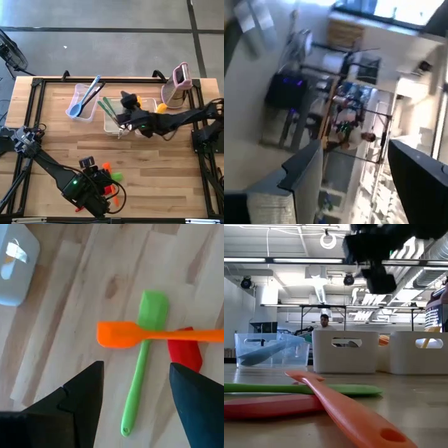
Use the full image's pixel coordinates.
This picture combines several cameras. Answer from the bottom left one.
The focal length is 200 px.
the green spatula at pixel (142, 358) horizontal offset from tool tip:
Right: 2.5 centimetres.
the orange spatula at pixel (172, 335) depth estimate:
26.7 centimetres.
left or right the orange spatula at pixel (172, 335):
Right.
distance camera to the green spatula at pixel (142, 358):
28.2 centimetres.
